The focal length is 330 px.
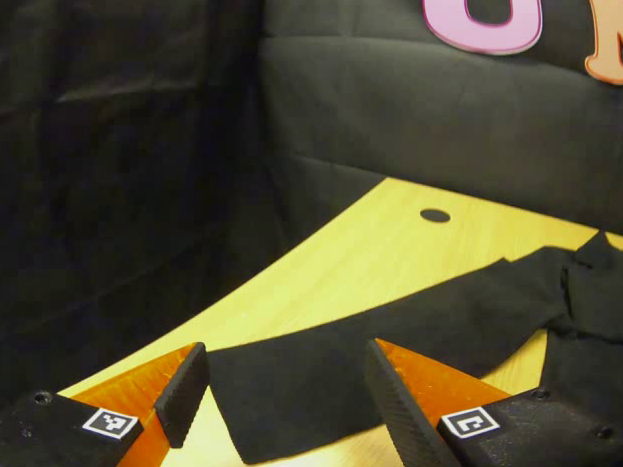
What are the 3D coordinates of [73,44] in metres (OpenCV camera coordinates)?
(-0.353, -0.308, 0.286)

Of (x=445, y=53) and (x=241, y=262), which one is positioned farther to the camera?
(x=241, y=262)

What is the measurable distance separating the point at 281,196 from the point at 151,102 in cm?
49.0

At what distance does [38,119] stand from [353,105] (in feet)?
2.036

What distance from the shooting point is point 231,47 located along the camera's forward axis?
578 millimetres

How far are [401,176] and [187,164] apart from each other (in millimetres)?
462

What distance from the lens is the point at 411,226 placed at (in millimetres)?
460

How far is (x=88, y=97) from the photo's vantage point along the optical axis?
1.123 feet

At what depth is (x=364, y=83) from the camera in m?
0.620

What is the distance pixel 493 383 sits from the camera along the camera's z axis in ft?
0.689

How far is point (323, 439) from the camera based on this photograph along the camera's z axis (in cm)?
17.6

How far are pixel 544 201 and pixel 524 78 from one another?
0.289m

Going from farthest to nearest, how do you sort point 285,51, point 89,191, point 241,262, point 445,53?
point 241,262 → point 285,51 → point 445,53 → point 89,191

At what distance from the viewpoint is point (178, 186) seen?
1.872ft

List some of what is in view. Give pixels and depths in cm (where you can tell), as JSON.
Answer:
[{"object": "wooden table", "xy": [350, 257], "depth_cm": 38.7}, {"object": "black button-up shirt", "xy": [610, 307]}]

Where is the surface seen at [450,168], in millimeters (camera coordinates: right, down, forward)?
(300, -150, 619)

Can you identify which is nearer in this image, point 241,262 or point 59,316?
point 59,316

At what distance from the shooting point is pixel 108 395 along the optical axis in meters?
0.074
